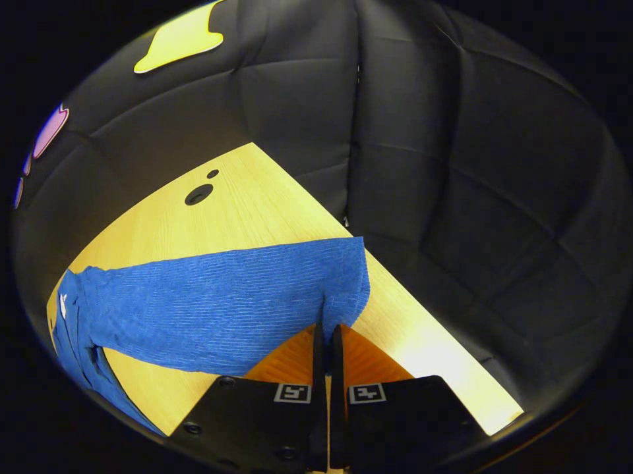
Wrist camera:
depth of pixel (198, 157): 36.7cm.
more remote of pixel (343, 293) and pixel (342, 161): Pixel (342, 161).
pixel (444, 131) z distance from camera: 33.0cm.
which nearer pixel (416, 238) or pixel (461, 158): Pixel (461, 158).
measured depth of pixel (432, 108): 31.1cm.
